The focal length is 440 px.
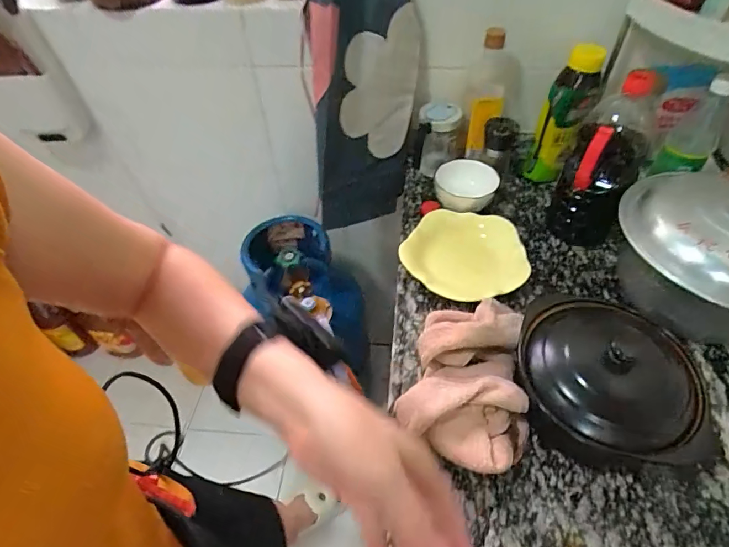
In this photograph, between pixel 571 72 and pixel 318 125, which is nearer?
pixel 571 72

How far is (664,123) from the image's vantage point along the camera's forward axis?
801mm

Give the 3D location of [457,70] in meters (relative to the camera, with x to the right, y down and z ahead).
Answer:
(0.174, -0.380, 0.830)

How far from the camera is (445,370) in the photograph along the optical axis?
21.66 inches

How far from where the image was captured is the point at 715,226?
553mm

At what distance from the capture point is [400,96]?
77.5 cm

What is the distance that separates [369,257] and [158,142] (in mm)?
591

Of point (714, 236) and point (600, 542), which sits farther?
point (714, 236)

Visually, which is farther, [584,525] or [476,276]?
[476,276]

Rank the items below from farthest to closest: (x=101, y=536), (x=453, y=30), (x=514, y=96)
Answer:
(x=453, y=30) → (x=514, y=96) → (x=101, y=536)

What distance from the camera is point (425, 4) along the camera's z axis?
91.3 centimetres

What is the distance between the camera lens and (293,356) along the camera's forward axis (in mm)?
306

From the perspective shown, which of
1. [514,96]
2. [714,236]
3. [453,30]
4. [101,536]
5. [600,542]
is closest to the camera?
[101,536]

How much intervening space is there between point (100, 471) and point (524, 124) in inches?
36.12

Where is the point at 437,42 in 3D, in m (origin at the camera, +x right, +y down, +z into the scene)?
(0.186, -0.592, 1.132)

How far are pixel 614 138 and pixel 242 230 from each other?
0.84 meters

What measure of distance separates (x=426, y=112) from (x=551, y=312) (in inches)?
18.46

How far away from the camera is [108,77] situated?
91.4 cm

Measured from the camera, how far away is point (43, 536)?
0.20m

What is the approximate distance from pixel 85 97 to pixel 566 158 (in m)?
0.99

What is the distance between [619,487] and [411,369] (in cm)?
27.6

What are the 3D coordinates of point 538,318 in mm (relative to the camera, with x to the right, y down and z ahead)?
(228, 59, 578)

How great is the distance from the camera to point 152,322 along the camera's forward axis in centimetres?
35.0
